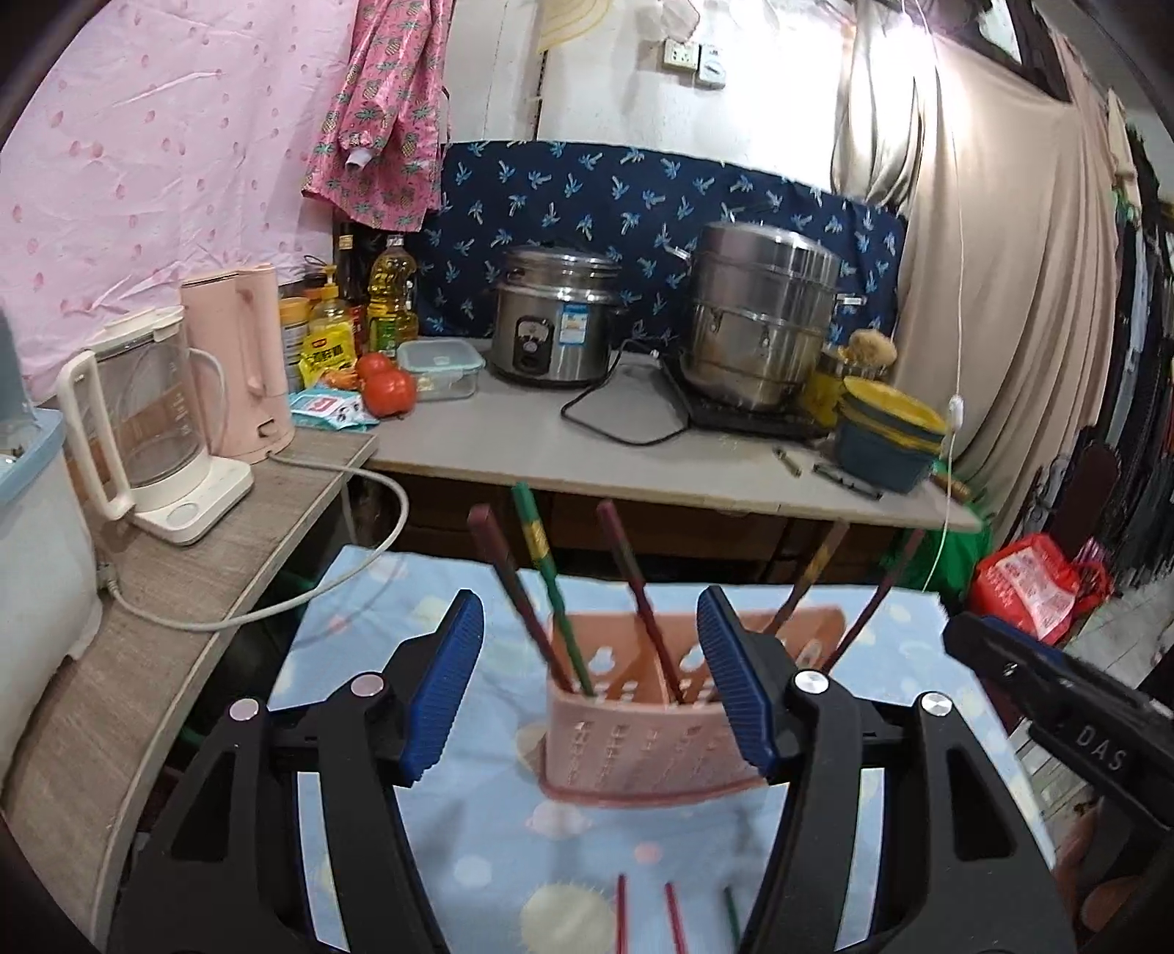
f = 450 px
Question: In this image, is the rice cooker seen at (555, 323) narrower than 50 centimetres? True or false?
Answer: True.

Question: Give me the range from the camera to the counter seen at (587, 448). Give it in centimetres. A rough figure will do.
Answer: Roughly 67 centimetres from the viewpoint.

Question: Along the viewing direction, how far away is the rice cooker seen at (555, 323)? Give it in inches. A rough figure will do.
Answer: It's roughly 30 inches from the lens.

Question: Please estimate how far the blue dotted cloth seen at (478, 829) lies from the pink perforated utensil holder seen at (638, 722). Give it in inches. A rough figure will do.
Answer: About 6 inches.

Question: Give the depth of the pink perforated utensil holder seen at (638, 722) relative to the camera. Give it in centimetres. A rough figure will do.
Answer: 20 centimetres.

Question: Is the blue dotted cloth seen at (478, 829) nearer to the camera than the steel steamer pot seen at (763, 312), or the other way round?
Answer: Looks like the blue dotted cloth.

